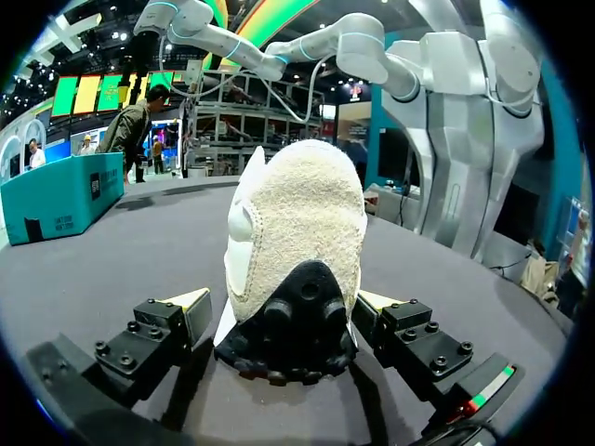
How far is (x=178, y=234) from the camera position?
26.0 cm

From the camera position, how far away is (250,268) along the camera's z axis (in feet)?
0.23

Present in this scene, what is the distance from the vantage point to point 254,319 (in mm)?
70

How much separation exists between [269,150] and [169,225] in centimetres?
234.9

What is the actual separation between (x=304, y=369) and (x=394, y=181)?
1367 millimetres

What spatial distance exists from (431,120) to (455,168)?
0.16 meters

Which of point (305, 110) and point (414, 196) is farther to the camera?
point (305, 110)

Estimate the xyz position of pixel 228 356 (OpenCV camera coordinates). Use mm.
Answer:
(-35, 75, 88)

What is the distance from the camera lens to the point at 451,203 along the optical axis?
466 millimetres

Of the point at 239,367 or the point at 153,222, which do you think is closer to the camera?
the point at 239,367

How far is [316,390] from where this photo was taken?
0.08 m

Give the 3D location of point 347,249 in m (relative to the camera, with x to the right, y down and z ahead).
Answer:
(0.019, 0.009, 0.065)

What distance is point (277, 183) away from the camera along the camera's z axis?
6.7 centimetres

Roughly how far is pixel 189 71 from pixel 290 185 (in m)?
5.67

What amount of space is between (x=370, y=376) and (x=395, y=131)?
134.5 centimetres

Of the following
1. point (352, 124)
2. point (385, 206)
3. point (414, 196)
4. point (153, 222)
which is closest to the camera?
point (153, 222)

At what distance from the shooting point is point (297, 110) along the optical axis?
7.904ft

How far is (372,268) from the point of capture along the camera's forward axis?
21.8cm

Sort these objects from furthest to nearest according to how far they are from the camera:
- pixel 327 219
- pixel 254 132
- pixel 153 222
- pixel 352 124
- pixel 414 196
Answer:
1. pixel 352 124
2. pixel 254 132
3. pixel 414 196
4. pixel 153 222
5. pixel 327 219

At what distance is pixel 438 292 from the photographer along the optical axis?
0.17 meters

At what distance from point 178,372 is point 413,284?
0.23 m

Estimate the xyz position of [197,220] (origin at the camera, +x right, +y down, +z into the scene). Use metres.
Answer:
(-0.166, -0.003, 0.321)

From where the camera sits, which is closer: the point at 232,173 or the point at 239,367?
the point at 239,367
